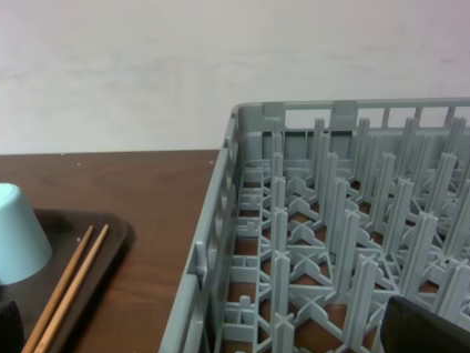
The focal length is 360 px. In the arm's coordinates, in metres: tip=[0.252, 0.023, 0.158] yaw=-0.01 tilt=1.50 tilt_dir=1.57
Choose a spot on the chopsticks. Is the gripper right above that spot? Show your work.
Chopsticks: at (70, 293)
Spot straight below the gripper: below the picture
Error right in the picture ≈ -0.135 m
Error up in the picture ≈ 0.179 m
Picture right, in the arm's axes = (cos(yaw), sin(yaw)) = (cos(-0.01), sin(-0.01)) = (1.000, -0.010)
Picture up, in the arm's axes = (-sin(yaw), cos(yaw)) = (0.010, 1.000)
Move = error right × picture right + error up × picture up = -0.135 × (1.000, -0.010) + 0.179 × (0.010, 1.000) = (-0.133, 0.180) m
Goal = tip + move = (0.252, 0.023) + (-0.133, 0.180) = (0.119, 0.203) m
Distance to move = √((-0.133)² + 0.180²) = 0.224 m
Lined up (within 0.02 m)? 0.224 ≥ 0.02, so no
